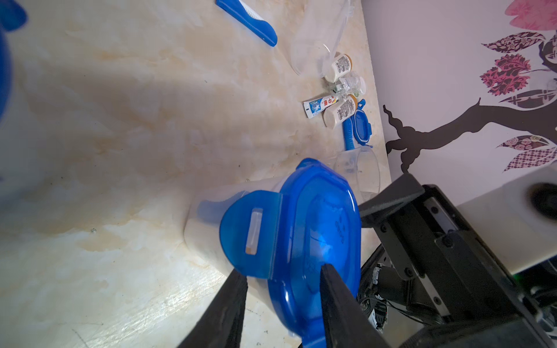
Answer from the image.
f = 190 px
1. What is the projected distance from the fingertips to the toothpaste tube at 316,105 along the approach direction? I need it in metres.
0.308
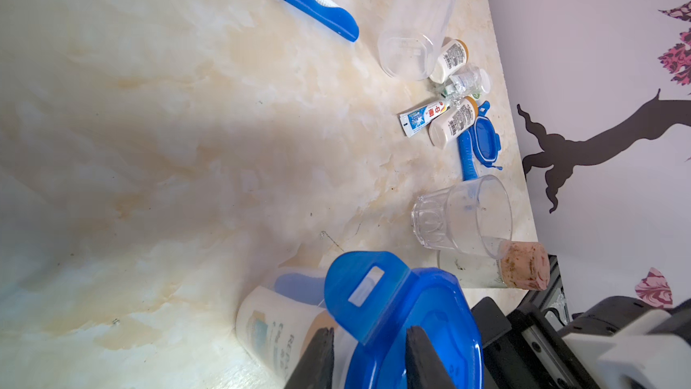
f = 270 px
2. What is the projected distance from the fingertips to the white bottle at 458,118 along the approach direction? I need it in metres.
0.335
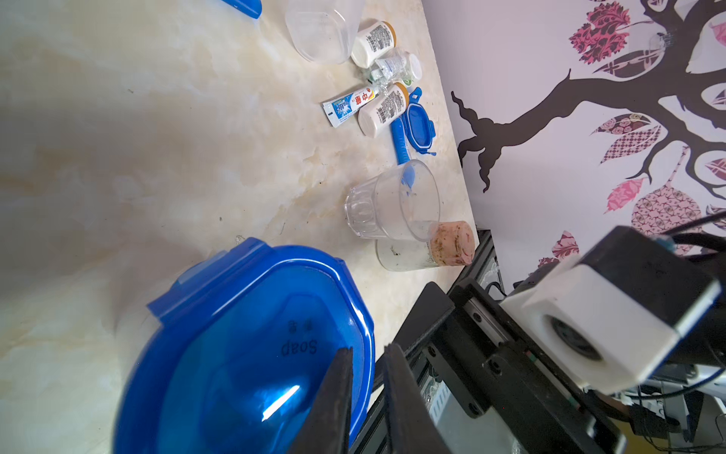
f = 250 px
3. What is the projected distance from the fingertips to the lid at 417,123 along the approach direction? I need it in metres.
0.437
